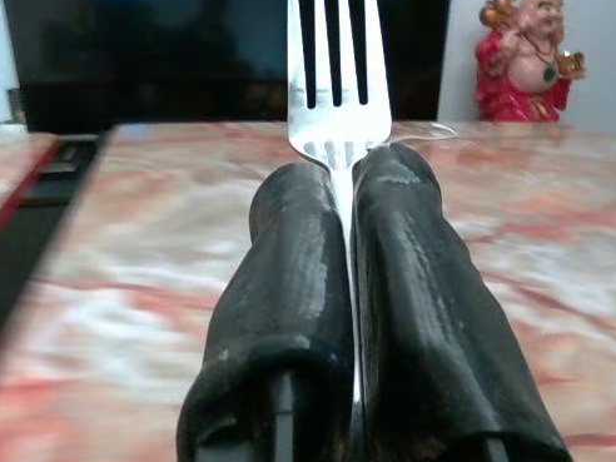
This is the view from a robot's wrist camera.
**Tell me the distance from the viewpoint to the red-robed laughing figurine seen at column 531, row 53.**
135.3 cm

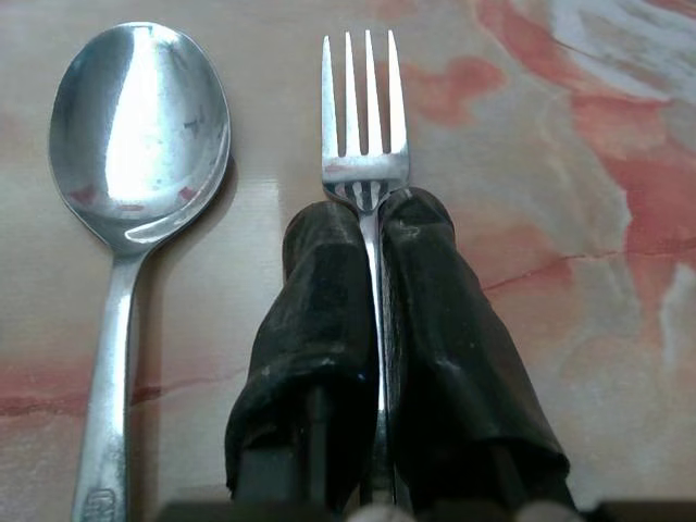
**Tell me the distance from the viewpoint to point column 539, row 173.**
12.6 cm

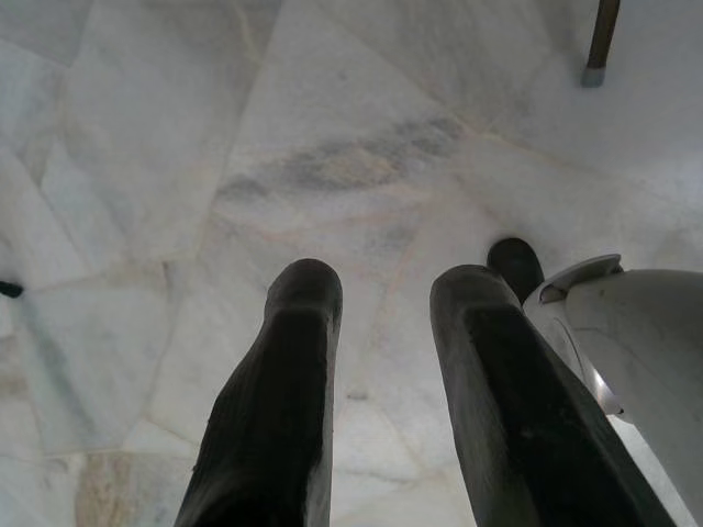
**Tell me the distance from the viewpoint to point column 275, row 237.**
65.0 cm

